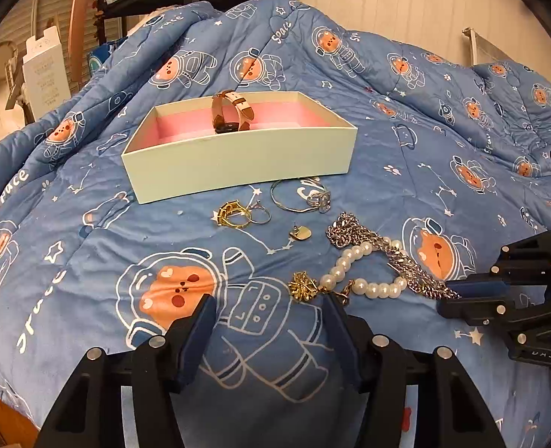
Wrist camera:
What's the distance to the gold earring at pixel <300, 233> from the camera position? Tell me briefly.
Answer:
Roughly 160 millimetres.
What's the distance from my viewpoint to the gold charm at pixel <302, 286>? Tell me briefly.
Answer:
Somewhere near 126 millimetres.
Along the viewing direction, how far away is the quilt at pixel <420, 142>? Tell me briefly.
Answer:
The quilt at pixel <420, 142> sits about 294 millimetres away.
Camera distance of the pale box at pixel <233, 164>? Tell me briefly.
Answer:
177 millimetres from the camera.
So how far is the pale box at pixel <233, 164> from the gold charm at pixel <302, 286>? Tell me briefly.
Answer:
109 millimetres or so.
